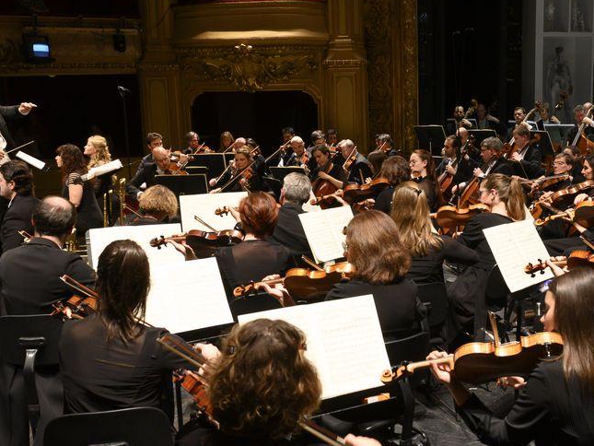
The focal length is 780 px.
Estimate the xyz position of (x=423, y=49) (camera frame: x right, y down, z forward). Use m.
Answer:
(2.27, -3.10, 14.03)

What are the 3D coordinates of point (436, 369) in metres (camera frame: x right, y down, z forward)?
(0.55, 0.58, 3.01)

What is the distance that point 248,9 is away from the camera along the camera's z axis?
45.9ft

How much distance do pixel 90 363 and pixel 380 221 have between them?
64.9 inches

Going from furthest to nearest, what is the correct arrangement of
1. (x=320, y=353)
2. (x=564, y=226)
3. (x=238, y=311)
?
1. (x=564, y=226)
2. (x=238, y=311)
3. (x=320, y=353)

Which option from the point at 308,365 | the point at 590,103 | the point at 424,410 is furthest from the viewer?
the point at 590,103

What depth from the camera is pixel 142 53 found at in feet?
47.1

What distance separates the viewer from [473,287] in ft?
17.0

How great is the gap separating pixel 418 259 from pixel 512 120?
9.30m

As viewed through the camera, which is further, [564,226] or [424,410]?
[564,226]

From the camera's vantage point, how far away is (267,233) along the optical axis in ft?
16.0

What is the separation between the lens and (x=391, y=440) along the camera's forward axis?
3.99m

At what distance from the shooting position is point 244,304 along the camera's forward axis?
4022 millimetres

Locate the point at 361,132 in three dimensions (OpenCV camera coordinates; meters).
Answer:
(1.18, -1.64, 14.20)

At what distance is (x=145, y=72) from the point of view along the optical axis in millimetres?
14264

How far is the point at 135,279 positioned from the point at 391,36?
11.7 m

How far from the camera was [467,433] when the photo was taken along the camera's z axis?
15.1 ft

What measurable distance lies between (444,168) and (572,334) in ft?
23.6

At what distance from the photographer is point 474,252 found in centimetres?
505

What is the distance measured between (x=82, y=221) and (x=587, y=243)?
4.25 m

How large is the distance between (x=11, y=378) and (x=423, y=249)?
244 cm

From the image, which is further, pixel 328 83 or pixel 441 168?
pixel 328 83

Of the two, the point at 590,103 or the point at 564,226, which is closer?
the point at 564,226
